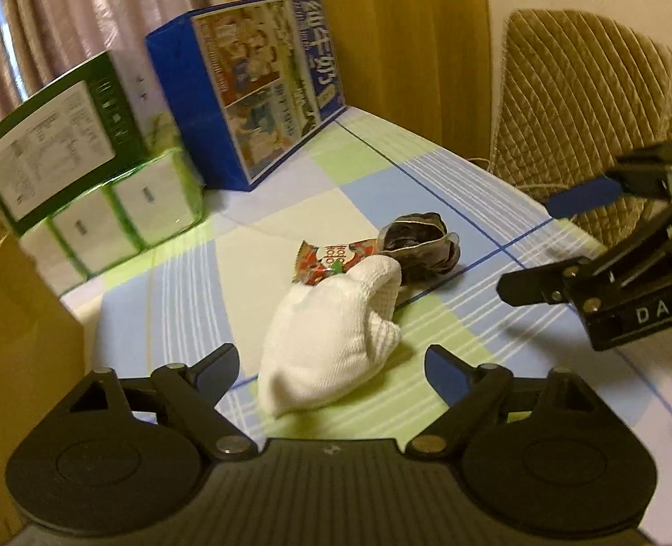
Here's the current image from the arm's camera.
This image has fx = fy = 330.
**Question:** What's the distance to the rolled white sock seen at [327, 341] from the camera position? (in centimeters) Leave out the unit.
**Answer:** 16.7

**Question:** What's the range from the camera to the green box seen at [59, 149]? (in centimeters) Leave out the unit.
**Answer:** 23.3

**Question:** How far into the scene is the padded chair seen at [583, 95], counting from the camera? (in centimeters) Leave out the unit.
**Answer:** 45.4

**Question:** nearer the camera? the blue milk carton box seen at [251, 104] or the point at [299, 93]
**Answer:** blue milk carton box seen at [251, 104]

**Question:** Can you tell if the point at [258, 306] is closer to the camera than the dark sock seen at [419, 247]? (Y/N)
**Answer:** N

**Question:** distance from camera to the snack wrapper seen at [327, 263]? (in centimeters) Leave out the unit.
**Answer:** 25.2

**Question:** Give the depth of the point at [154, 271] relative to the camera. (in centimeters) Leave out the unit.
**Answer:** 31.3

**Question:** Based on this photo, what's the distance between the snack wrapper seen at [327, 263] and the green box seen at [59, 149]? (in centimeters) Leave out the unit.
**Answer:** 29.7

